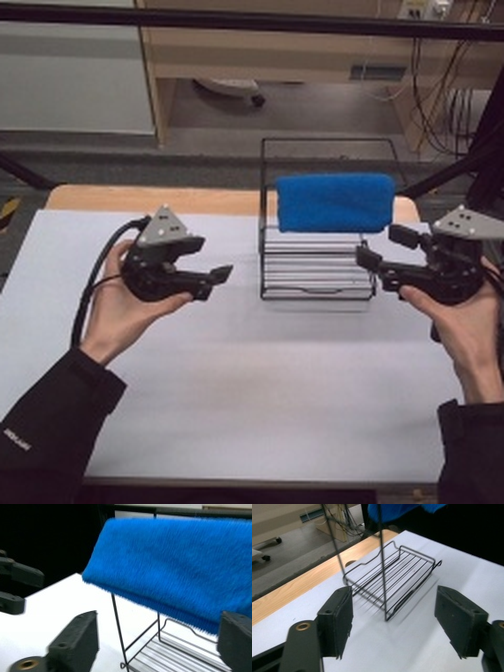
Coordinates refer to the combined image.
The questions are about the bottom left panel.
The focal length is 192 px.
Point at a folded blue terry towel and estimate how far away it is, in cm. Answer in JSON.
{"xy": [188, 570], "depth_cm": 13.9}
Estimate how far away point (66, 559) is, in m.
1.561
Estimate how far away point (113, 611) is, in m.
0.523
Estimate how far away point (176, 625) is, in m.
0.459
